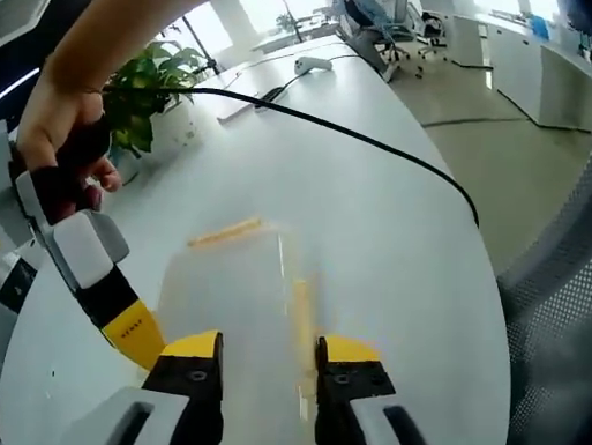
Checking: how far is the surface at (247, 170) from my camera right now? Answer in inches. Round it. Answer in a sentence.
The surface at (247, 170) lies at roughly 15 in from the camera.
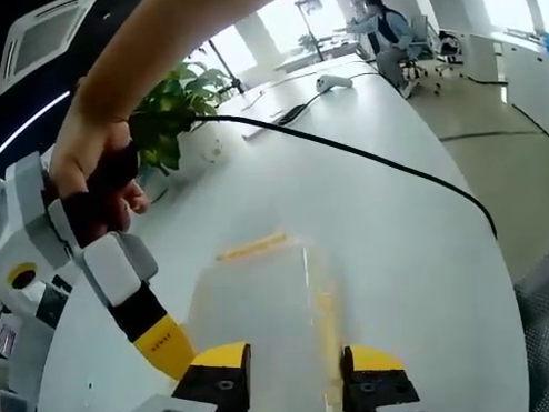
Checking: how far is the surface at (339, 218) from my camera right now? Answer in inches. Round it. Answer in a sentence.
The surface at (339, 218) lies at roughly 10 in from the camera.
